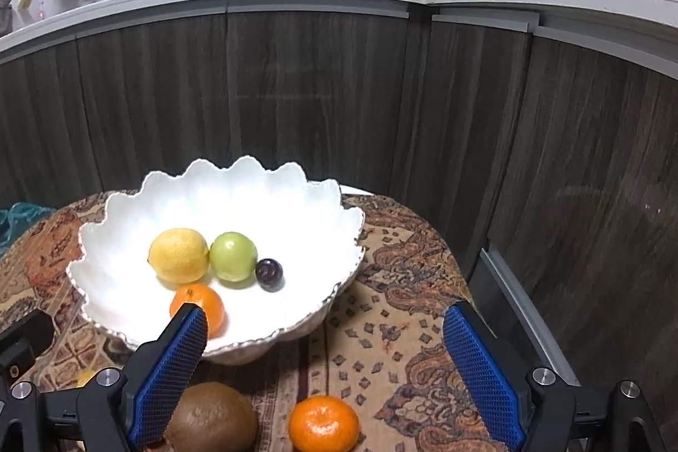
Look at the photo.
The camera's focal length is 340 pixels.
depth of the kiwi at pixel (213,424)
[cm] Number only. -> 16.7
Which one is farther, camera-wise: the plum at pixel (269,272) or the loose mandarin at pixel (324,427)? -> plum
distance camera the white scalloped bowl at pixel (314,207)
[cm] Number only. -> 37.4
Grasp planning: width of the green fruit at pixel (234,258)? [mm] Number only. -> 46
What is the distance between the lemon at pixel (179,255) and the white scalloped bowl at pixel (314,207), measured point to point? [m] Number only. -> 0.155
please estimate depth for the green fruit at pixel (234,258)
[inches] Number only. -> 11.9
